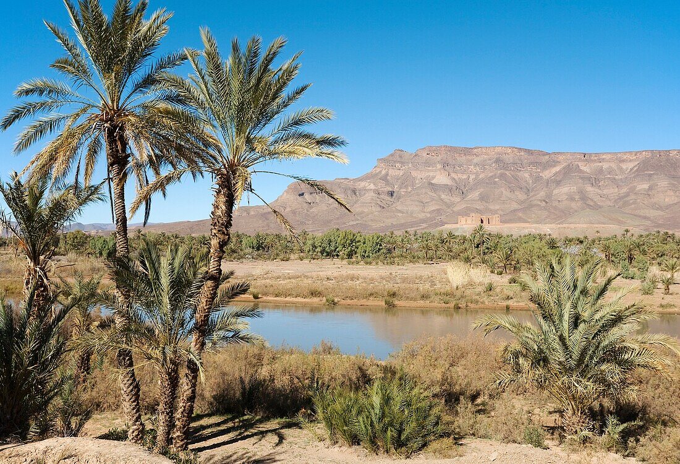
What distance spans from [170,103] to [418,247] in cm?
6977

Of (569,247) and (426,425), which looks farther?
(569,247)

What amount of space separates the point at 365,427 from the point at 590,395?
4423 millimetres

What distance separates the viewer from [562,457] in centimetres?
914

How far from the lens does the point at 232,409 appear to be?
12.7m

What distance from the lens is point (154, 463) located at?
20.7 feet

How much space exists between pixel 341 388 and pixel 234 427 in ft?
8.28

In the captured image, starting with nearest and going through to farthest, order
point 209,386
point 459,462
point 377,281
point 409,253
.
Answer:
point 459,462, point 209,386, point 377,281, point 409,253

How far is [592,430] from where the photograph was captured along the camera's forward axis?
10.1 meters

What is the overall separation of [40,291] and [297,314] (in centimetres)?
2135

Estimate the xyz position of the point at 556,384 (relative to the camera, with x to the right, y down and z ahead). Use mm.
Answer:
(4377, 3087, 10312)

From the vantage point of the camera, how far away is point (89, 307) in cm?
1259

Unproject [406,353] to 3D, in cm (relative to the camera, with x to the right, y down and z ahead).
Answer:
(219, 400, 1675)

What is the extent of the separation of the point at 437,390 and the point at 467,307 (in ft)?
73.9

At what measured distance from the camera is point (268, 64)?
376 inches

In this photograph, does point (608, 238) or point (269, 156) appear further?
point (608, 238)

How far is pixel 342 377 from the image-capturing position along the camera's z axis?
13750 mm

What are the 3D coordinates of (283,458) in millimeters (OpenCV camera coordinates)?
(-1038, 4147, 9344)

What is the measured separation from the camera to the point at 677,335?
24.4m

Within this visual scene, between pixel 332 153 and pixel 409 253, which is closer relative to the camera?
pixel 332 153

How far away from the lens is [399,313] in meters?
32.3

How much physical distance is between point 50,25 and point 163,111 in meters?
3.39

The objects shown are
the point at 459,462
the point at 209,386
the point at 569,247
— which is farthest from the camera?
the point at 569,247
